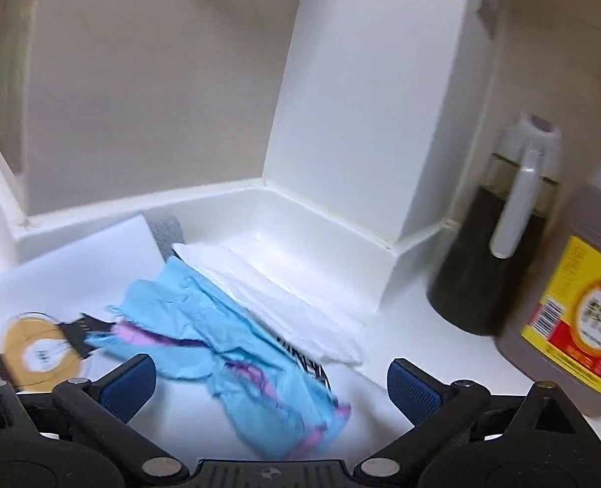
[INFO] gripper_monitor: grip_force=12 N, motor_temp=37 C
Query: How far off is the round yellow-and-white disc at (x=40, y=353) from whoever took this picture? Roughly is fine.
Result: 164 millimetres
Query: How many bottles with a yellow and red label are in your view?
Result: There is one bottle with a yellow and red label.
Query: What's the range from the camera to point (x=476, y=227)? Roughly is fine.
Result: 298 millimetres
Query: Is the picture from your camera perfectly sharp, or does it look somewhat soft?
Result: It looks somewhat soft and slightly blurry.
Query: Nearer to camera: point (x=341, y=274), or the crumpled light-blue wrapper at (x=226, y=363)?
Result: The crumpled light-blue wrapper at (x=226, y=363)
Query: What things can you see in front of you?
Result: I can see a crumpled light-blue wrapper, a folded white item, a dark-filled container with a pale handle, a bottle with a yellow and red label, and my gripper.
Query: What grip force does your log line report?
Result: 12 N
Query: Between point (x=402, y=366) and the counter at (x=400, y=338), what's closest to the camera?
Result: Point (x=402, y=366)
